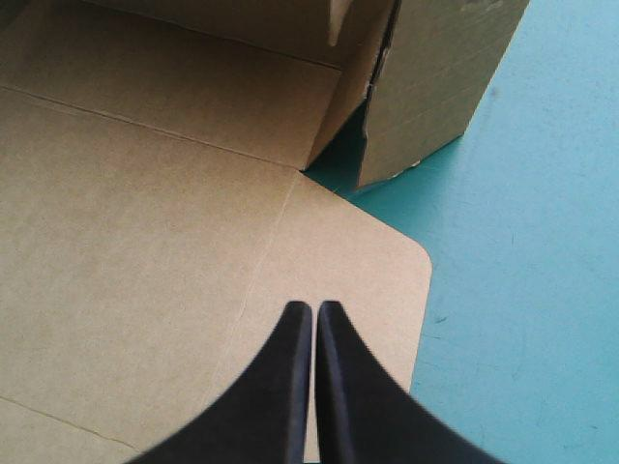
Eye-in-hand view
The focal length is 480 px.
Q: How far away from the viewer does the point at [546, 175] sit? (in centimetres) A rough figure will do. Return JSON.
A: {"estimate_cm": 32}
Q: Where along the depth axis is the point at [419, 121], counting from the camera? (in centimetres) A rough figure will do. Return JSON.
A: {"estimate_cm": 28}
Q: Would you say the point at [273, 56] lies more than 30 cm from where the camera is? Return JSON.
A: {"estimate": true}
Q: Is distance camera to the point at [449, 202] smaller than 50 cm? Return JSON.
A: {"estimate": true}
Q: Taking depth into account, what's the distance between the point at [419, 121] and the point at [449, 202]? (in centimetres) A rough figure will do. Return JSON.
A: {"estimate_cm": 6}
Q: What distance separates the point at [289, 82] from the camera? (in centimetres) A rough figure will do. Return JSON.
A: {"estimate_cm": 35}
